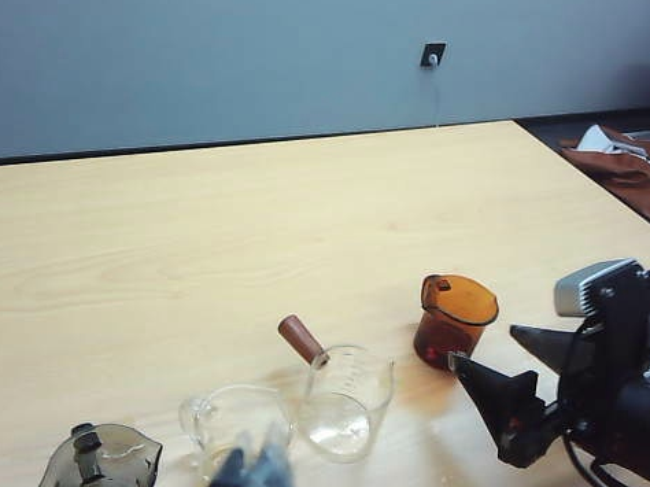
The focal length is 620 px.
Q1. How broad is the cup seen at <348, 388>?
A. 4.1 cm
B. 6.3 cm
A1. B

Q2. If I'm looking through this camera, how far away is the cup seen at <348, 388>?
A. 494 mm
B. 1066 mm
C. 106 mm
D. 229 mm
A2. A

